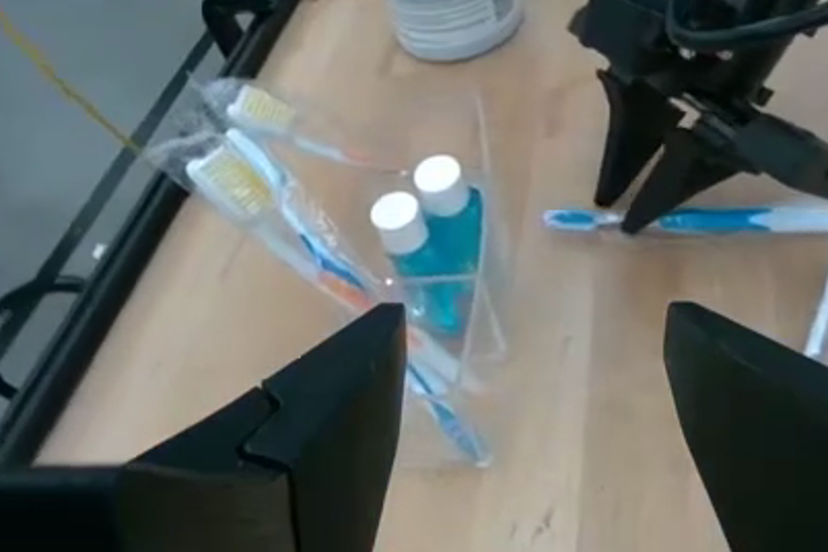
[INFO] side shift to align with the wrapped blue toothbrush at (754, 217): Right by 14.5 cm.
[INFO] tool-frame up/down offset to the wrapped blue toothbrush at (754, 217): Down by 7.4 cm.
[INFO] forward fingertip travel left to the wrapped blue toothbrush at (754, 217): 24.6 cm.
